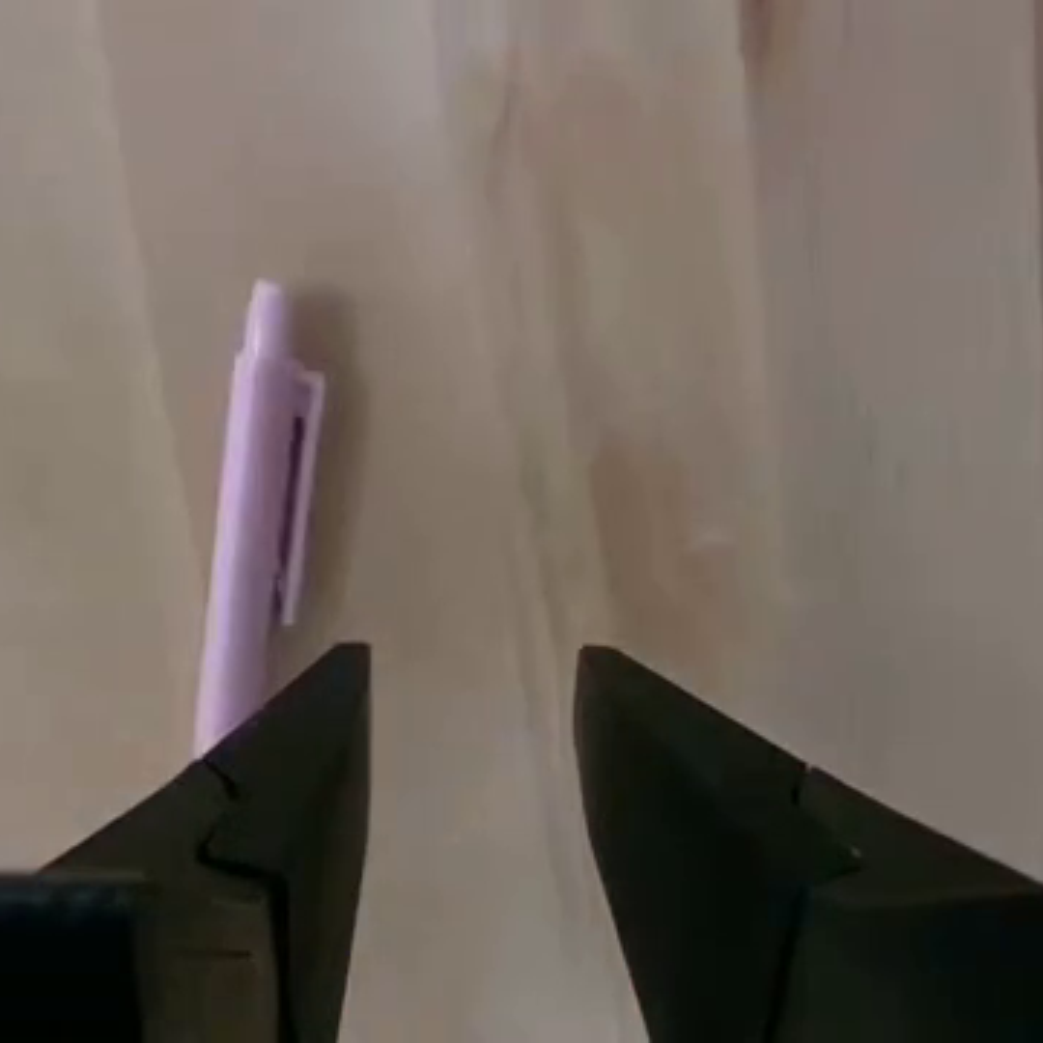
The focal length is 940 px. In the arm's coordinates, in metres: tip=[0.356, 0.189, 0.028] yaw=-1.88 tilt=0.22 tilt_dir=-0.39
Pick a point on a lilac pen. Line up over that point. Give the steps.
Lilac pen: pixel (253, 522)
Going straight down, the gripper lands at: (466, 626)
Error right in the picture ≈ -0.031 m
Error up in the picture ≈ 0.017 m
Picture right, in the arm's axes = (cos(yaw), sin(yaw)) = (cos(-1.88), sin(-1.88)) = (-0.304, -0.953)
Picture up, in the arm's axes = (-sin(yaw), cos(yaw)) = (0.953, -0.304)
Move = error right × picture right + error up × picture up = -0.031 × (-0.304, -0.953) + 0.017 × (0.953, -0.304) = (0.026, 0.024) m
New position = tip + move = (0.356, 0.189) + (0.026, 0.024) = (0.382, 0.213) m
Length of the move = √(0.026² + 0.024²) = 0.035 m
Already lined up (within 0.02 m)? 0.035 ≥ 0.02, so no
